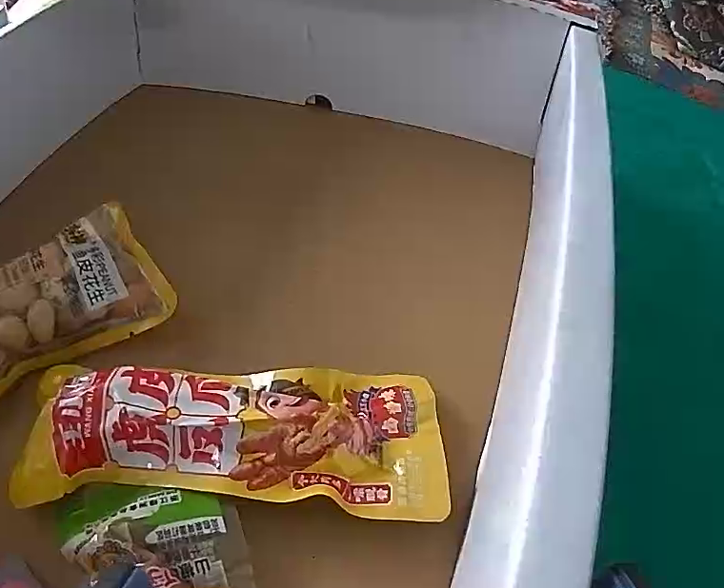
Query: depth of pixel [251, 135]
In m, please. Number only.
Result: 0.354
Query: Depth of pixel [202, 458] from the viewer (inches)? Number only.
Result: 7.4
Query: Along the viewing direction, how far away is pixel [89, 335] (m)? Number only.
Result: 0.232
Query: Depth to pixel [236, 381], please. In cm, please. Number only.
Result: 20.3
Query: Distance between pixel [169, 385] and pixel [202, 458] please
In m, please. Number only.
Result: 0.029
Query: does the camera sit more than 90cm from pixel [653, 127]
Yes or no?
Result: no
